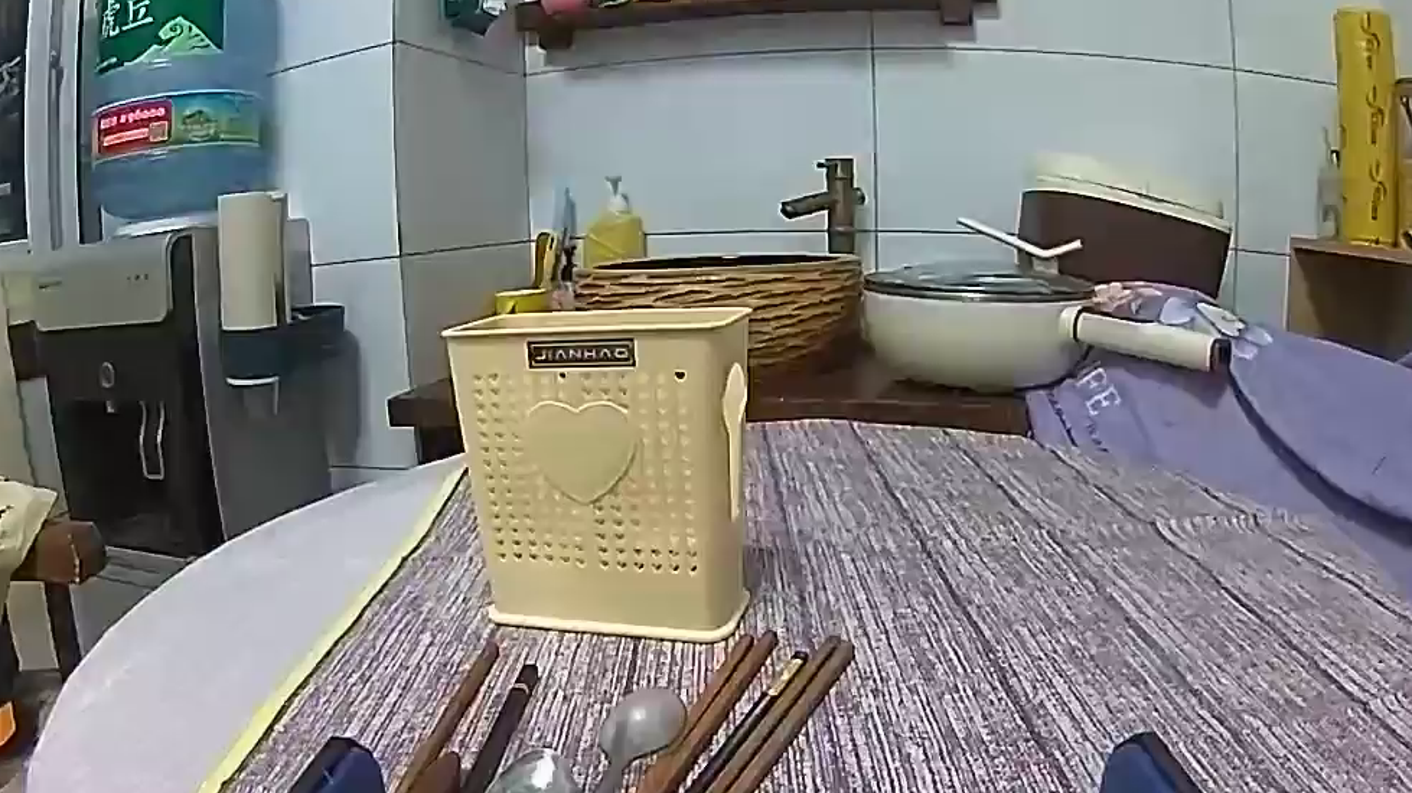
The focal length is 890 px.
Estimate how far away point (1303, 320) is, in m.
1.218
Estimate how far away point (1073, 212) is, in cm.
106.6
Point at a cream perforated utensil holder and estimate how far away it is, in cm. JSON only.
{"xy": [605, 428], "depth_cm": 40.9}
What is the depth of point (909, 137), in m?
1.309
